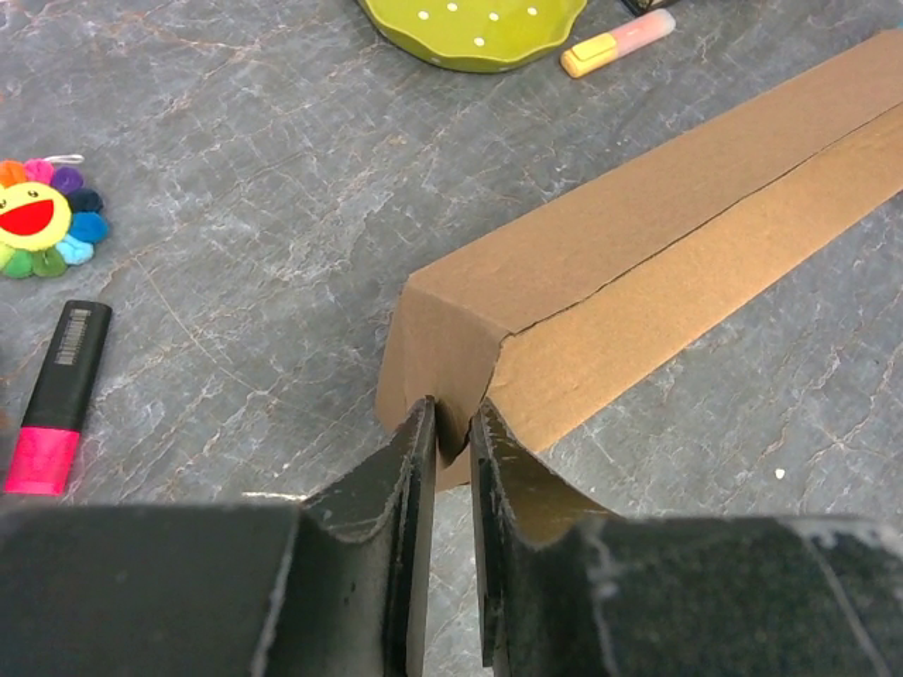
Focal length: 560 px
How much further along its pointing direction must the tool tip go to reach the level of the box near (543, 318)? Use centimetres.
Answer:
1.5 cm
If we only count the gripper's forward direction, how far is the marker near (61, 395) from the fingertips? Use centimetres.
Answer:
8.1 cm
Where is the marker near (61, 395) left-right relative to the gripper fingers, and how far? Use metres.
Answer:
left by 0.208 m
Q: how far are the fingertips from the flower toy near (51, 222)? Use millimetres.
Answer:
297 mm
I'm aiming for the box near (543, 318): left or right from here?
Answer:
right
